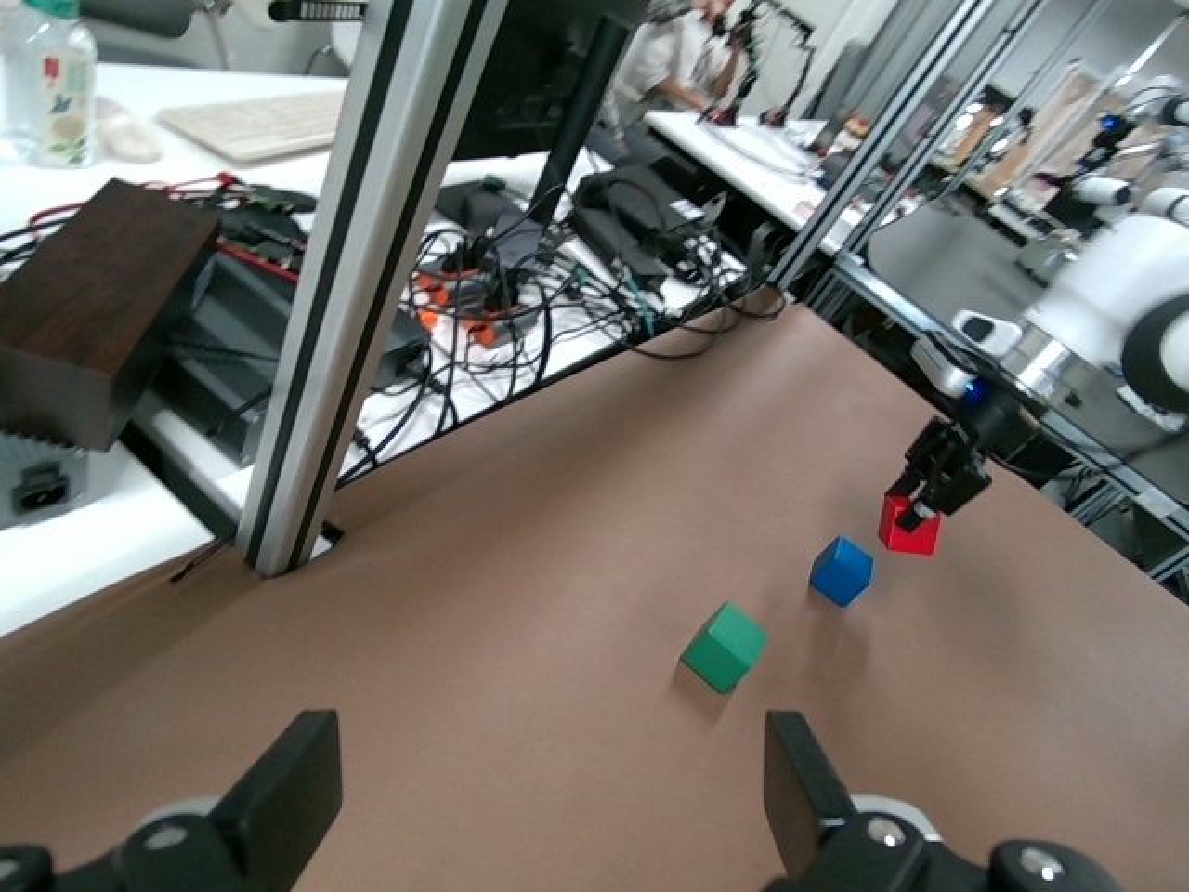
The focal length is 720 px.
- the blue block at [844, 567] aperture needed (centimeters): 6.0
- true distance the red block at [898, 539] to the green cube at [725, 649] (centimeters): 29.1
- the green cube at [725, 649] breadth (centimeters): 6.7
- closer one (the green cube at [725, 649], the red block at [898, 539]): green cube
